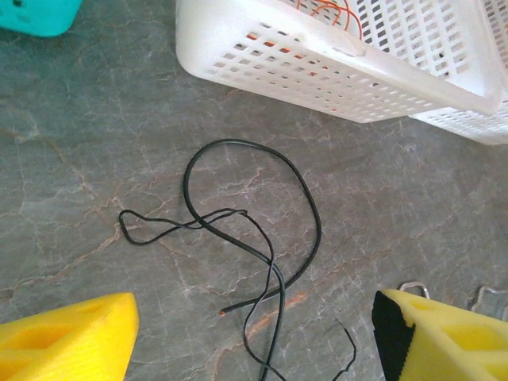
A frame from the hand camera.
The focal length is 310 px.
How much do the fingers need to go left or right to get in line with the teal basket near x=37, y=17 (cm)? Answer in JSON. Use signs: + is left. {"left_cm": 10.7}
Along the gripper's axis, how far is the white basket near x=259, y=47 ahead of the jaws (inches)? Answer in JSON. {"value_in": 4.6}
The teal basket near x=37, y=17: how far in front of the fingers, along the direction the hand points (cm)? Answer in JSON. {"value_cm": 10.3}
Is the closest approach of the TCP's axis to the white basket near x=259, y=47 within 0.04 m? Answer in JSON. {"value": false}
